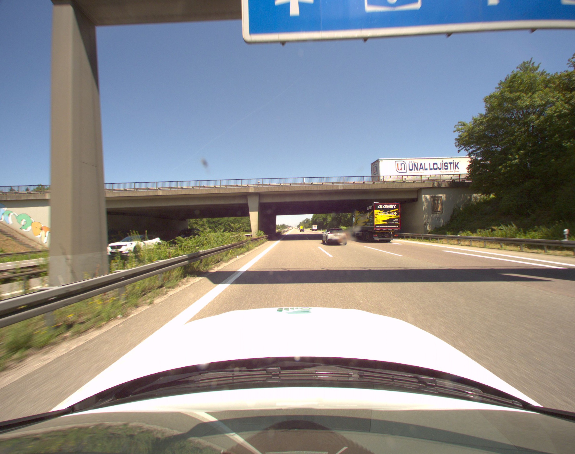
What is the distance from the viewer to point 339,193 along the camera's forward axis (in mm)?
27321

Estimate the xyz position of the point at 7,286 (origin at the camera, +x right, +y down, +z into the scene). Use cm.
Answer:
(-538, 113, 407)

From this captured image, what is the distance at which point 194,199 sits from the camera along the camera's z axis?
26336 mm

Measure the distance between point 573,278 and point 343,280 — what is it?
659 cm

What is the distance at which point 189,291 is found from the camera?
5324 mm

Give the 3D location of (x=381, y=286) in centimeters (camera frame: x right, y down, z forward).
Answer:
(232, 154, 554)

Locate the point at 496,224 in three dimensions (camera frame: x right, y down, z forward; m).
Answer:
(18.05, -0.10, 18.97)

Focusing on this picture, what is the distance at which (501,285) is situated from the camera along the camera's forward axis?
5434mm

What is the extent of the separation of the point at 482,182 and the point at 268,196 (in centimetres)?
2278

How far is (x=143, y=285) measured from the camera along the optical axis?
5.16 metres

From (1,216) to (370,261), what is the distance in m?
38.9

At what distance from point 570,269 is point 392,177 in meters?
23.4

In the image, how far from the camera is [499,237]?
1732 cm

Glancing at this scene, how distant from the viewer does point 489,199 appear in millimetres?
24574

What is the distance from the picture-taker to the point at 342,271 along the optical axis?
734cm

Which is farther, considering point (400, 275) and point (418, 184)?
point (418, 184)

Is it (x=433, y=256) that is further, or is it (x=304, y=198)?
(x=304, y=198)

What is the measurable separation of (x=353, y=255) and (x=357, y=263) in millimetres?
2714

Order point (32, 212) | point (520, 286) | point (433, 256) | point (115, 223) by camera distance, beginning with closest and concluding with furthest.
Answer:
point (520, 286), point (433, 256), point (32, 212), point (115, 223)

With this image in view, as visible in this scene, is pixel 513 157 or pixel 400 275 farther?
pixel 513 157

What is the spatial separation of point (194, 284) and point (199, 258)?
1775 millimetres

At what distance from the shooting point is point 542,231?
14.6m

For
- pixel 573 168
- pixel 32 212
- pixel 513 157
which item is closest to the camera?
pixel 573 168
